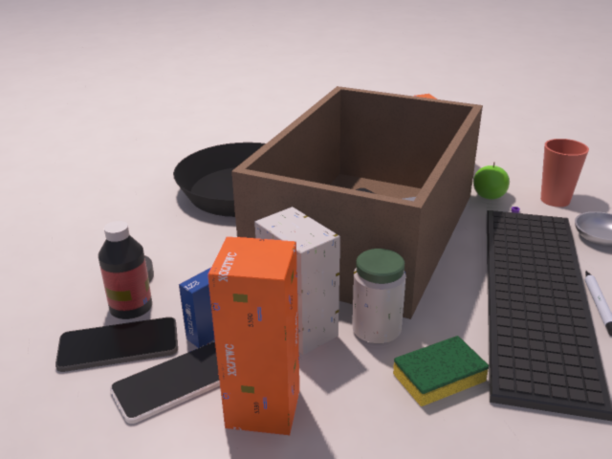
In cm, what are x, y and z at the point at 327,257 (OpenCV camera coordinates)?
(2.5, 3.3, 75.6)

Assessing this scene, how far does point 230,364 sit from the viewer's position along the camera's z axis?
65.3 cm

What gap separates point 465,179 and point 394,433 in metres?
0.50

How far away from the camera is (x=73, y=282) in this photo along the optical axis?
0.94 metres

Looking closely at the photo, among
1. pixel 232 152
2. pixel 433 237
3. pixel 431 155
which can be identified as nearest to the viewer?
pixel 433 237

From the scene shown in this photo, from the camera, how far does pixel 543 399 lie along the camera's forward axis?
716 millimetres

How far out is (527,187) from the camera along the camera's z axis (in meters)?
1.18

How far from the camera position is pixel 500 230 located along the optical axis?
3.344 ft

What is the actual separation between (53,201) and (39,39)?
3.942 feet

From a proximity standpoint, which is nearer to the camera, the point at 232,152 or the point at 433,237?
the point at 433,237

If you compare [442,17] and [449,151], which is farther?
[442,17]

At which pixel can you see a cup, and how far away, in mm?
[561,170], 1076 mm

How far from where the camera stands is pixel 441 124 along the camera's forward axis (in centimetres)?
110.2

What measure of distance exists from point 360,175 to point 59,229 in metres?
0.54

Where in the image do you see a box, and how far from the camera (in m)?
[256, 333], 0.626 m

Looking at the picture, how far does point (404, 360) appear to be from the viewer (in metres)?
0.75

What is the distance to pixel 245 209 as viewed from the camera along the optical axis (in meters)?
0.89

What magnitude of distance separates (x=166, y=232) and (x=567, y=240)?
634 mm

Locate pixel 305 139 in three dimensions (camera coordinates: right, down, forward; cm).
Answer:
(-0.1, -14.6, 104.4)
